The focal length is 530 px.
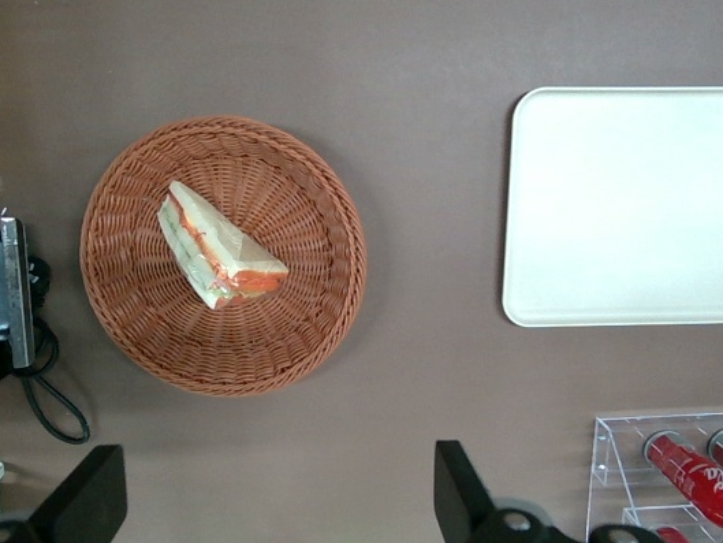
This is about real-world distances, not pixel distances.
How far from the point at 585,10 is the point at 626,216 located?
0.23 m

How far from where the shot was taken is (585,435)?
66.9 cm

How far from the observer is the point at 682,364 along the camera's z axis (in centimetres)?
65.3

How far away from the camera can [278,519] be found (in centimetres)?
67.6

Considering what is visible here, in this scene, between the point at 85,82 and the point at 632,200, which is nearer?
the point at 85,82

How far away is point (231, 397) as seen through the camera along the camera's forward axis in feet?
1.89

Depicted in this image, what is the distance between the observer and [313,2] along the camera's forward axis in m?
0.54

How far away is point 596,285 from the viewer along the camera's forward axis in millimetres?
624

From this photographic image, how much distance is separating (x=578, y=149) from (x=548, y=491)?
1.406 feet

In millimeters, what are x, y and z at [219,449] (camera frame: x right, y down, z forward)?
(-176, 220, 651)

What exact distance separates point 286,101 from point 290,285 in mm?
198

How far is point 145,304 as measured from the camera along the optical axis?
1.921 ft

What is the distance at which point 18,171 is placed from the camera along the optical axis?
0.56 m

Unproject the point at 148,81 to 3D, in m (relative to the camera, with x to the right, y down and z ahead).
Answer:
(-0.225, -0.200, 0.551)

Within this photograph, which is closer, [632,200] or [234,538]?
[632,200]

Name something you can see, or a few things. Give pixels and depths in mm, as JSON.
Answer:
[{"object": "basket", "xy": [319, 334], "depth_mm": 579}, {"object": "sandwich", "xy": [217, 249], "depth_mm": 479}]

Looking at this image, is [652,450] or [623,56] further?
[652,450]

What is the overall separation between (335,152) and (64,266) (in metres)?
0.33
